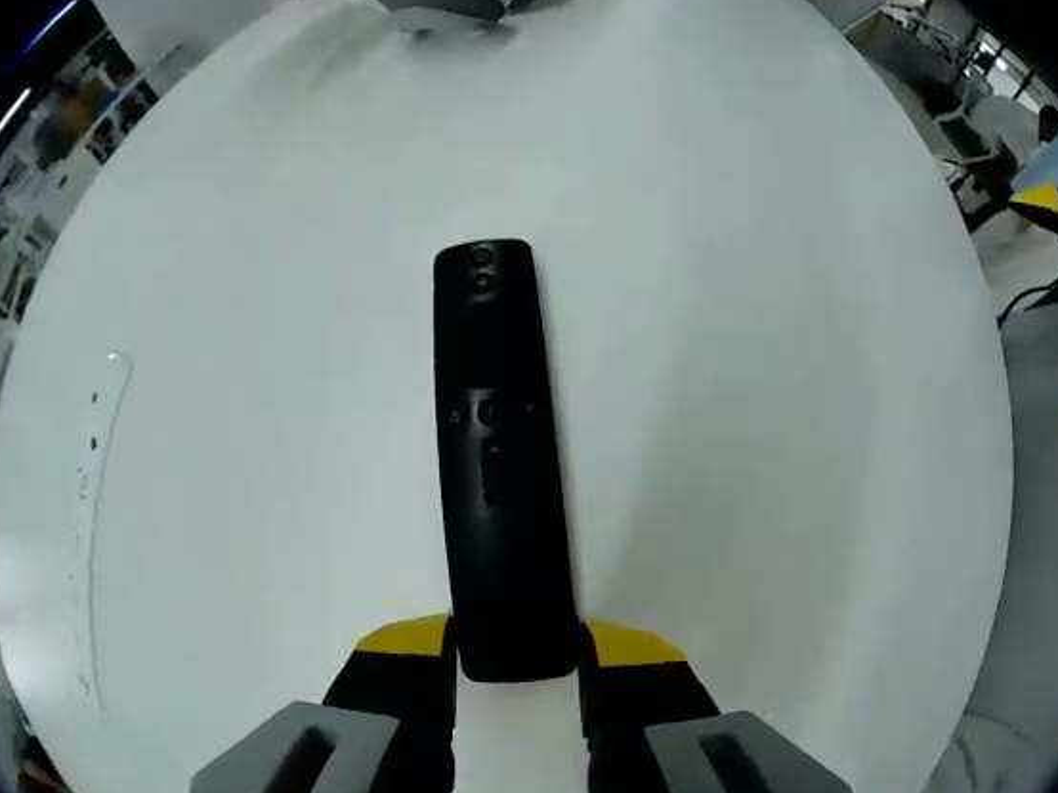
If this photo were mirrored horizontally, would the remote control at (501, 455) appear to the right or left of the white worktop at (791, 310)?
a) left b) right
b) right
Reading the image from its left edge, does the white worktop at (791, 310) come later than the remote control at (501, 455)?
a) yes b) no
a) yes
